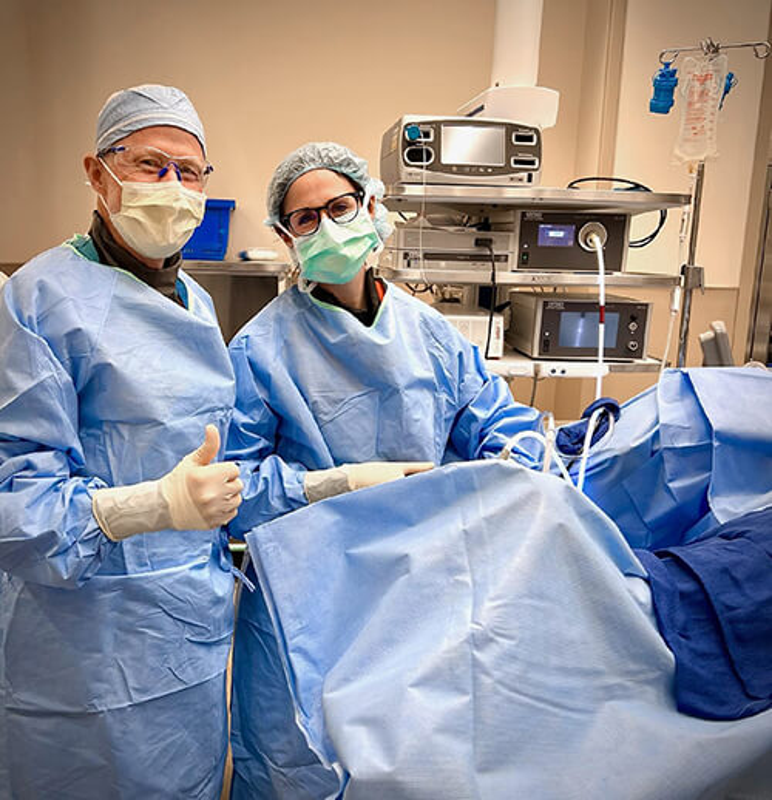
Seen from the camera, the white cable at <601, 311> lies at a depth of 2.45 m.
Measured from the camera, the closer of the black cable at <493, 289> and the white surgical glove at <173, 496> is the white surgical glove.
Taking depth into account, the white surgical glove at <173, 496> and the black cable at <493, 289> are 1.40 m apart.
